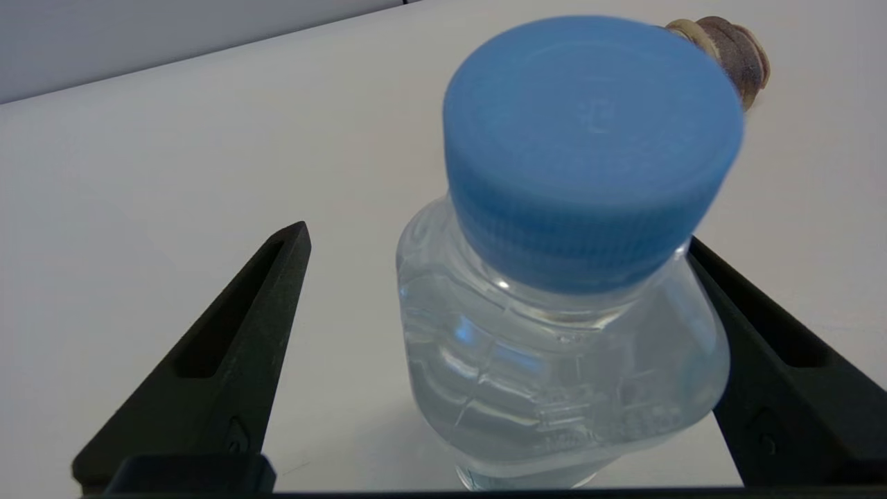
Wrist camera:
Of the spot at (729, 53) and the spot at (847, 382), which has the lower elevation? the spot at (729, 53)
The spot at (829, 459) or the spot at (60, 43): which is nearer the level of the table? the spot at (60, 43)
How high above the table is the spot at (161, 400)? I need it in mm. 136 millimetres
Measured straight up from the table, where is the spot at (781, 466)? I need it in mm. 118 millimetres
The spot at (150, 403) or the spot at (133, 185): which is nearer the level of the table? the spot at (133, 185)
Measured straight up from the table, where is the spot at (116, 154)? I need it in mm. 0 millimetres
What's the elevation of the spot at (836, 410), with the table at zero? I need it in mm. 129 millimetres
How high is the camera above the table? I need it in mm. 202 millimetres
